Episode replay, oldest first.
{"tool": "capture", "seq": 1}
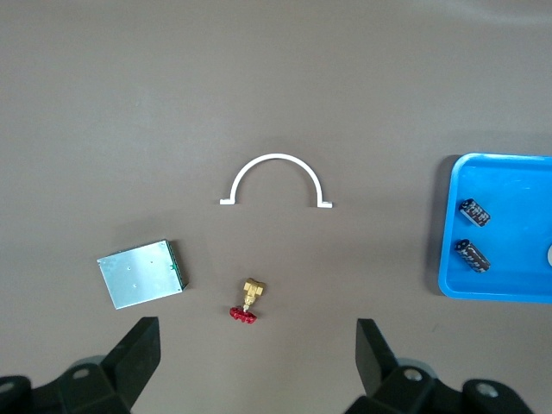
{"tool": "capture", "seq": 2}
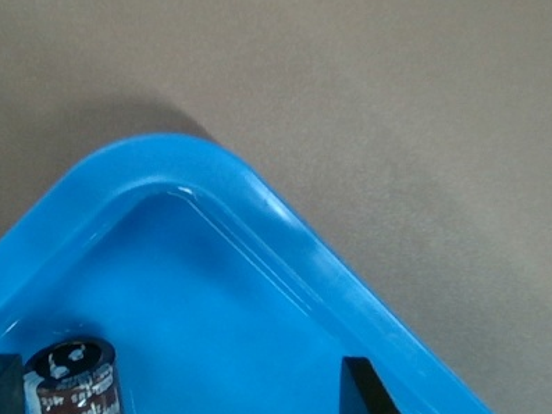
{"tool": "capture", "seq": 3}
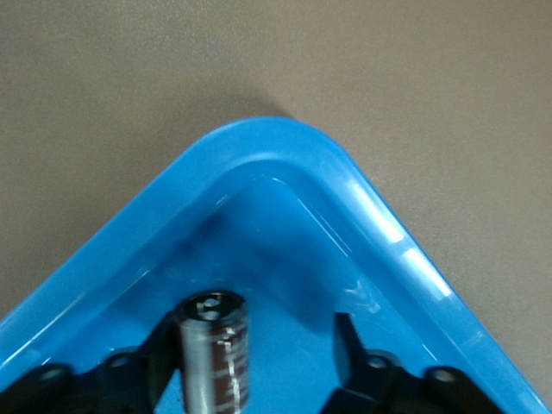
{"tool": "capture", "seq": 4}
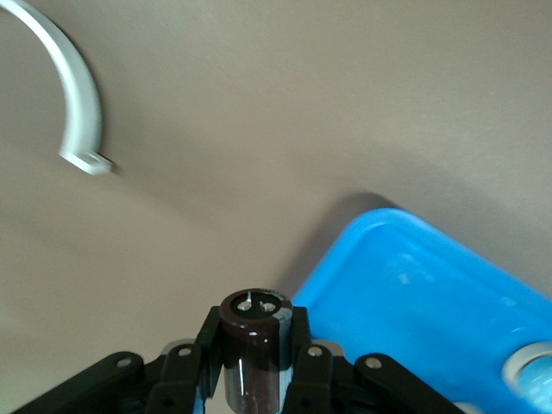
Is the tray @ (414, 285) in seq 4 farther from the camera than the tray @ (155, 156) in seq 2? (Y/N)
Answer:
Y
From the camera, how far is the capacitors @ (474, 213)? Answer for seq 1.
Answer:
59.0 cm
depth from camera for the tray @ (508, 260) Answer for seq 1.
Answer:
62.7 cm
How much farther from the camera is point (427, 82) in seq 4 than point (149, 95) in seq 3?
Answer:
12.8 cm
